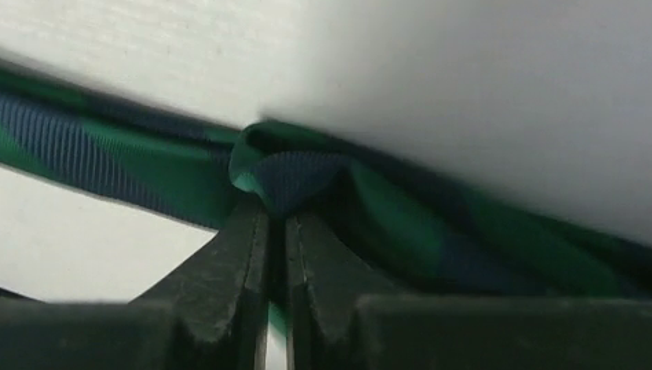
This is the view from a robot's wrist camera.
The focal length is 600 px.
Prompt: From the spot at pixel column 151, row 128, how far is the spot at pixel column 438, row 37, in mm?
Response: That's roughly 77 mm.

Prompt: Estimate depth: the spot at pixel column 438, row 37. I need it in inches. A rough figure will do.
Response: The spot at pixel column 438, row 37 sits about 4 in away.

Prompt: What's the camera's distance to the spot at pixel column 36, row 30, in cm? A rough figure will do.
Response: About 12 cm from the camera.

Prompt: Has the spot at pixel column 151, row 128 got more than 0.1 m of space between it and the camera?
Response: yes

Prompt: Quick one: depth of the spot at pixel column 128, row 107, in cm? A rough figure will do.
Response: I'd say 14 cm.

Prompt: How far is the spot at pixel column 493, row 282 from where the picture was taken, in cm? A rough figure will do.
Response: Roughly 14 cm from the viewpoint.

